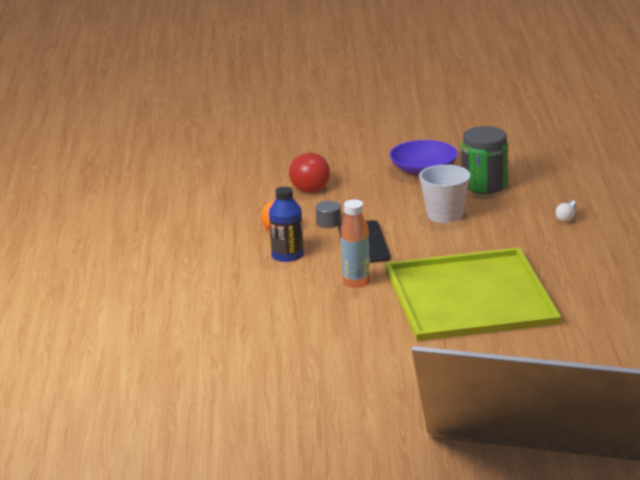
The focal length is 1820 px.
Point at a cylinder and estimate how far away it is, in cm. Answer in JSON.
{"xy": [328, 214], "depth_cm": 323.7}
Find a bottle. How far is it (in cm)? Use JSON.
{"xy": [355, 246], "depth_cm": 300.9}
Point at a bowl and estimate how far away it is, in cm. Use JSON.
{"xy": [422, 155], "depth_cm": 349.6}
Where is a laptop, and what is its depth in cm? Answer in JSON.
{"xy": [530, 402], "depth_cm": 249.6}
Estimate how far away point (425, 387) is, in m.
2.527
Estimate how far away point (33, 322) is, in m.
2.983
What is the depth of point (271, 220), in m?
3.116
